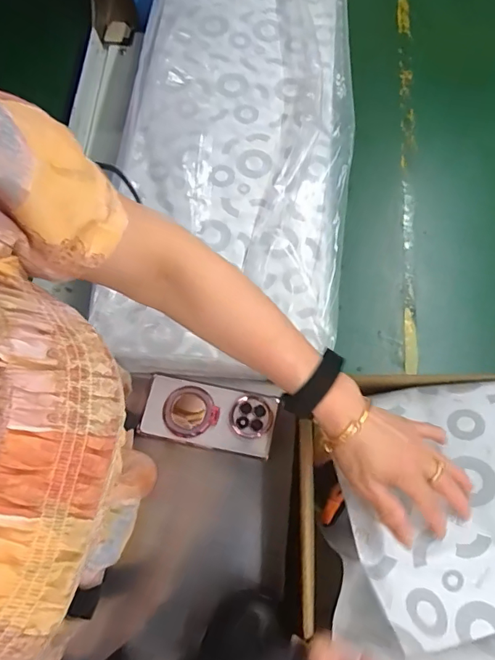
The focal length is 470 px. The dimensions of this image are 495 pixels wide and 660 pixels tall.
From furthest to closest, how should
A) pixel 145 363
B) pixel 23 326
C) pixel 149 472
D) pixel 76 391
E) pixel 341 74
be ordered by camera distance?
pixel 341 74
pixel 145 363
pixel 149 472
pixel 76 391
pixel 23 326

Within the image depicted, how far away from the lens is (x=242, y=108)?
26.72 inches

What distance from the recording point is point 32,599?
0.829 feet

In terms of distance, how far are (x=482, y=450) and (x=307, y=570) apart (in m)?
0.21

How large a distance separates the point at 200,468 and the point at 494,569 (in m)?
0.50

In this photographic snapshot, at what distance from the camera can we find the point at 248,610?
0.46 metres

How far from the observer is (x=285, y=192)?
621 millimetres

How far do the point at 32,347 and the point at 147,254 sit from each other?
13.1 centimetres

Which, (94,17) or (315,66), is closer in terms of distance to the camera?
(315,66)

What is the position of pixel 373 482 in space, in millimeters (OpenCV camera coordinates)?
(105, 126, 384)

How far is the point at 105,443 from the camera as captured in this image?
301 millimetres

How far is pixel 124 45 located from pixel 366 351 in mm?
729

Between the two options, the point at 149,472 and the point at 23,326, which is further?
the point at 149,472

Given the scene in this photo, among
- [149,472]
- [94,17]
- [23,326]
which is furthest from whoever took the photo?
[94,17]

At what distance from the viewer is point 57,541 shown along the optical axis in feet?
0.88

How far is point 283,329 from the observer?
39.5 centimetres

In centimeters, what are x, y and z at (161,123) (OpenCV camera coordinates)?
(-12.0, -29.4, 66.7)

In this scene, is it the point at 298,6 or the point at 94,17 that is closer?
the point at 298,6

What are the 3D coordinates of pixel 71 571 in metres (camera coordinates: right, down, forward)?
(-0.102, 0.142, 0.283)

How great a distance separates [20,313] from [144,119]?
51.3 cm

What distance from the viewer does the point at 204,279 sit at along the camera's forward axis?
1.234ft

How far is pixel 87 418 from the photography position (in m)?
0.29

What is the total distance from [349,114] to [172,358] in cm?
42.3
